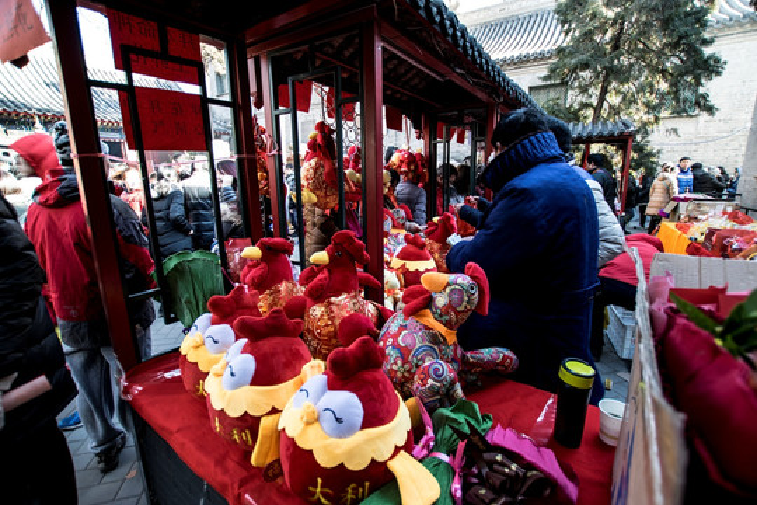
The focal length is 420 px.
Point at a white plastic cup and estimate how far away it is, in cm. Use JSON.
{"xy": [610, 421], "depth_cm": 103.2}
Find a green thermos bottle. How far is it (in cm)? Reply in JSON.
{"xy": [572, 400], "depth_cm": 101.9}
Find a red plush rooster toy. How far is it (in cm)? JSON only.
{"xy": [258, 382], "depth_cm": 98.6}
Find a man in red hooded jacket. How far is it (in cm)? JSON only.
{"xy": [84, 296], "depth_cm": 171.3}
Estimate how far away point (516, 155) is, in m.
1.364
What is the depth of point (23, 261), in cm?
118.1
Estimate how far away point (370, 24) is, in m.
1.647
